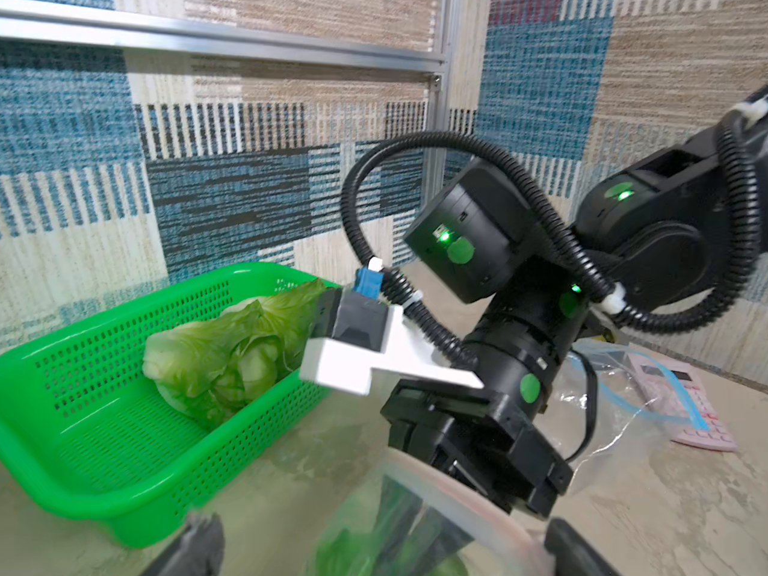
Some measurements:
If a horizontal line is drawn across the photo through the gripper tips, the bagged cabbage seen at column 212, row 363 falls above it.
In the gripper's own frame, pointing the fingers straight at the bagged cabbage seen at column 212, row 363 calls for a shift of 16.5 cm to the left and 13.9 cm down.
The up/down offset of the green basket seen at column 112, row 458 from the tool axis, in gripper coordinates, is 22.0 cm down.
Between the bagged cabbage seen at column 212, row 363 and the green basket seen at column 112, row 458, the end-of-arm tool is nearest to the bagged cabbage.
